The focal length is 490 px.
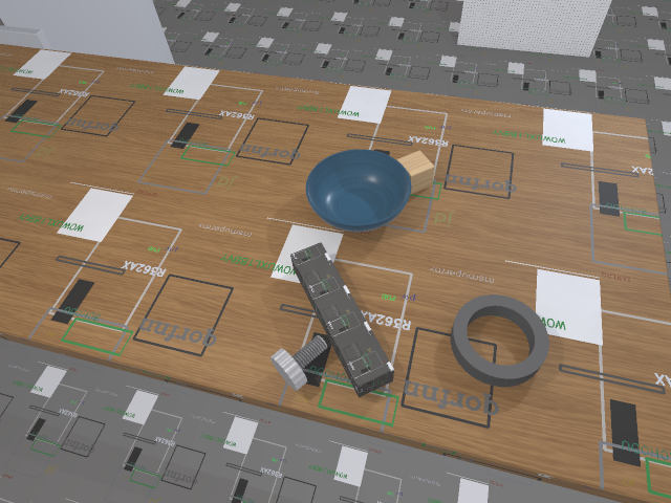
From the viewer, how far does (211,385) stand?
568mm

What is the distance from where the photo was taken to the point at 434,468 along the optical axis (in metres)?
1.351

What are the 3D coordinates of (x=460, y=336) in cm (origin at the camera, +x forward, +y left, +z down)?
(56.1, -14.5, 9.9)

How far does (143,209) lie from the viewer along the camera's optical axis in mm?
742

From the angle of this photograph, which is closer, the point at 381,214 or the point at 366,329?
the point at 366,329

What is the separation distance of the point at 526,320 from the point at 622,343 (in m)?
0.116

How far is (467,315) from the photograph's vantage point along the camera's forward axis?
57.6 cm

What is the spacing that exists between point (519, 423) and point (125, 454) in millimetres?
1279

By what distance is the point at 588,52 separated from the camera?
2431mm

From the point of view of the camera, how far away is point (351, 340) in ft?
1.816

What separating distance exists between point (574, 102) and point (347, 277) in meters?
2.071

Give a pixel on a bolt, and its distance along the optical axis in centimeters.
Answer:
[297,362], 54.5 centimeters

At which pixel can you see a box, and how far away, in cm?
(342, 321), 56.9 cm

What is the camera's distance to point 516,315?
1.909 feet

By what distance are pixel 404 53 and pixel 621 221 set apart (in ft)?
7.000

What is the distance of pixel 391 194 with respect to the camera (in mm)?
715

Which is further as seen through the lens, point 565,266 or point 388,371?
point 565,266

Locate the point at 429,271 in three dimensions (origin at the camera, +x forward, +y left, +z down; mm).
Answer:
(645, -125, 27)

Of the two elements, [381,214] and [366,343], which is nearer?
[366,343]

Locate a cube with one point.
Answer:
[418,170]
